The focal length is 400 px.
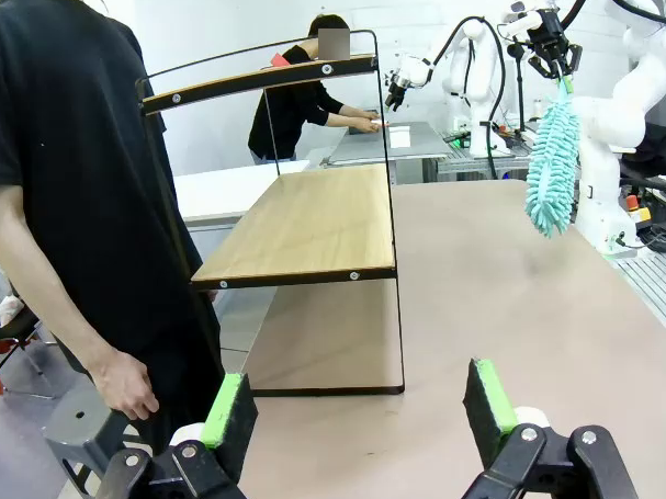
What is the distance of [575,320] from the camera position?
476 mm

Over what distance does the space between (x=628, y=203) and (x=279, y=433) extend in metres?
1.122

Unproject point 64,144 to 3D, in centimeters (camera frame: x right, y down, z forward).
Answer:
(-35.3, -14.1, 42.7)

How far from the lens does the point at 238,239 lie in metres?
0.453

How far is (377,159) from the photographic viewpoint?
6.153ft

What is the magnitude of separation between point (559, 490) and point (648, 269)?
1.021 m

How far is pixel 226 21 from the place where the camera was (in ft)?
9.419

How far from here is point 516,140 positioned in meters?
2.180

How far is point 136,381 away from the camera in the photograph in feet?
1.703

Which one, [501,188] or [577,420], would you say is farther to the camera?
[501,188]

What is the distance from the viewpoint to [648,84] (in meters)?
0.686

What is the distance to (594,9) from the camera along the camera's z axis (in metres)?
2.677

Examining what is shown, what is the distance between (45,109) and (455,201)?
0.874 metres

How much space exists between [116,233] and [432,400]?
1.541ft

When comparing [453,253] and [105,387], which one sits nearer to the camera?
[105,387]

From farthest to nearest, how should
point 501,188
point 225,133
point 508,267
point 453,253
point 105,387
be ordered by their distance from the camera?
1. point 225,133
2. point 501,188
3. point 453,253
4. point 508,267
5. point 105,387

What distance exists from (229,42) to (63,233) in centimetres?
304.8

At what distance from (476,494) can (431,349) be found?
16.67 inches

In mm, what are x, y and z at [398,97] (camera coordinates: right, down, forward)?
(361, -837, 2056)

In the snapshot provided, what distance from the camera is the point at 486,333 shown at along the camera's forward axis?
0.487 meters

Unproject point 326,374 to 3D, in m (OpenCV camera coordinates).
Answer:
(-0.008, 0.150, 0.461)

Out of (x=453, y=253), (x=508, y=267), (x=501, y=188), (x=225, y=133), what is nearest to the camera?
(x=508, y=267)

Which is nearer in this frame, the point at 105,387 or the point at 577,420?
the point at 577,420
